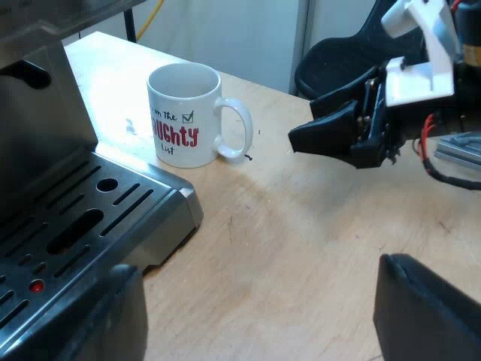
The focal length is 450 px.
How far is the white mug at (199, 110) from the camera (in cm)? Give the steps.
Physical size ≈ 11.5 cm
Endpoints: (193, 63), (207, 163)
Apparent size = √((207 - 193)² + (163 - 63)²) = 101 px
Distance = focal length × physical size / apparent size = 450 × 11.5 / 101 = 51.2 cm
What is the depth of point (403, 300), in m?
0.10
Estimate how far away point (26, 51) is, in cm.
24.4
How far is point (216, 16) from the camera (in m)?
1.40
